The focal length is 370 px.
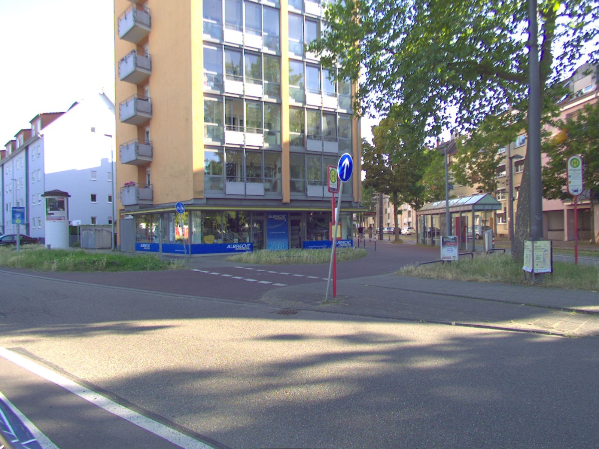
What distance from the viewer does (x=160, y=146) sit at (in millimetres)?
23313

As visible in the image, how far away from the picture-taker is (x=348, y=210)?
78.2ft

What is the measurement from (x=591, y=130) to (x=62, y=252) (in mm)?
35514

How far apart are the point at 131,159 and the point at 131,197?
232 cm

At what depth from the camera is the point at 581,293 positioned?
888 centimetres

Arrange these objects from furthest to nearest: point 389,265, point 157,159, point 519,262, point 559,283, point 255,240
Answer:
point 255,240, point 157,159, point 389,265, point 519,262, point 559,283

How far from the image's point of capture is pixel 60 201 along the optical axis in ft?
80.4

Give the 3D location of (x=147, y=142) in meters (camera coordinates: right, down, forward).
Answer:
(-10.71, -5.61, 26.20)

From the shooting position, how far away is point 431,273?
12.5 meters

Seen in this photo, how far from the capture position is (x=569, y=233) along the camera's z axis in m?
34.6

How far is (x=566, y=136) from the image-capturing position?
28.2 m

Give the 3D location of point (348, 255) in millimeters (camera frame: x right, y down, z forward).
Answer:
(2524, 1562, 19313)

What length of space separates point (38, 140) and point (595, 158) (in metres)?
54.7

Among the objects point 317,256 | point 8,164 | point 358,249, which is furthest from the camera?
point 8,164

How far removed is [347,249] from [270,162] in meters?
7.02

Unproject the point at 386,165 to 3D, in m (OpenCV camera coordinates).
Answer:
(7.27, -4.83, 31.29)

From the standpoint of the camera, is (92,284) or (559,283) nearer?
(559,283)

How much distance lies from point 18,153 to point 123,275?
49.6 m

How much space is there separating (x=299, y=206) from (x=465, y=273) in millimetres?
12083

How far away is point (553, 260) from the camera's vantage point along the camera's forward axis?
10486mm

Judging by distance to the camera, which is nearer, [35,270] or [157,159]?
[35,270]

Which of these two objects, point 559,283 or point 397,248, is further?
point 397,248

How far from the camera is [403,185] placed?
3073cm
